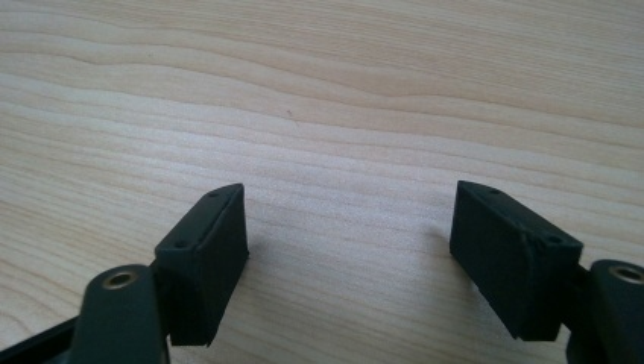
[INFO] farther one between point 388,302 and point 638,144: Point 638,144
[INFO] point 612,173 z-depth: 12.1 cm
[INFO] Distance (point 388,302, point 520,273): 4.2 cm
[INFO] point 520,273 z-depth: 6.5 cm
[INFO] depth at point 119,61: 15.1 cm
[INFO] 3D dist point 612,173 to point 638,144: 2.0 cm
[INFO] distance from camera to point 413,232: 10.9 cm
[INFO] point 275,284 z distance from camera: 10.1 cm
